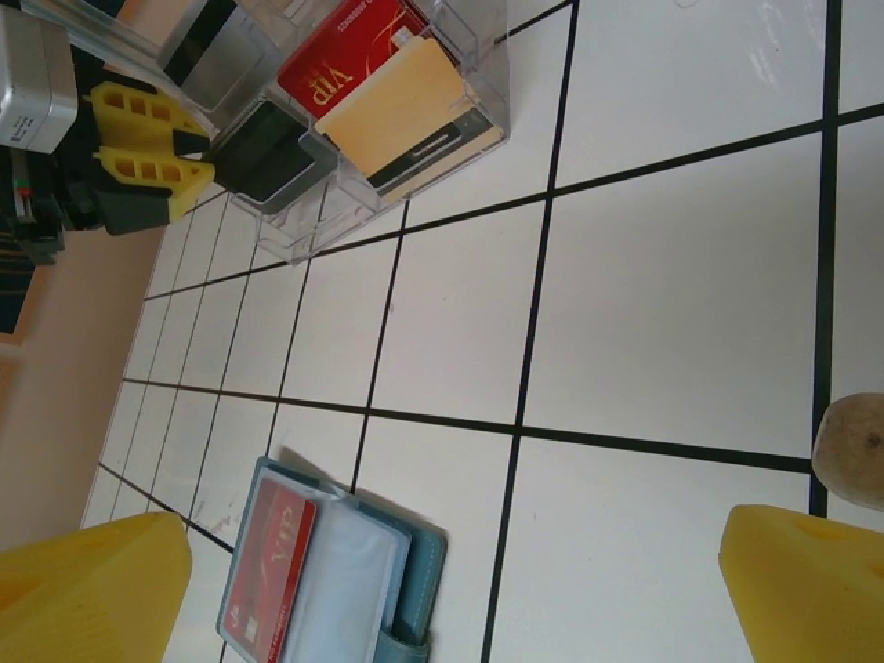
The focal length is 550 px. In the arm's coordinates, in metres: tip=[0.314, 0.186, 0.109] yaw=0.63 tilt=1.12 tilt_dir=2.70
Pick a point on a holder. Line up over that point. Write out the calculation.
Holder: at (416, 608)
Where the gripper would land: (693, 557)
Offset right in the image ≈ -0.112 m
Offset up in the image ≈ -0.013 m
Image right, in the arm's axes = (cos(yaw), sin(yaw)) = (cos(0.63), sin(0.63)) = (0.808, 0.589)
Image up, in the arm's axes = (-sin(yaw), cos(yaw)) = (-0.589, 0.808)
Move = offset right × image right + offset up × image up = -0.112 × (0.808, 0.589) + (-0.013) × (-0.589, 0.808) = (-0.083, -0.076) m
Goal = tip + move = (0.314, 0.186) + (-0.083, -0.076) = (0.231, 0.110) m
Distance to move = √((-0.083)² + (-0.076)²) = 0.113 m
Lined up to begin with (within 0.02 m)? 0.113 ≥ 0.02, so no
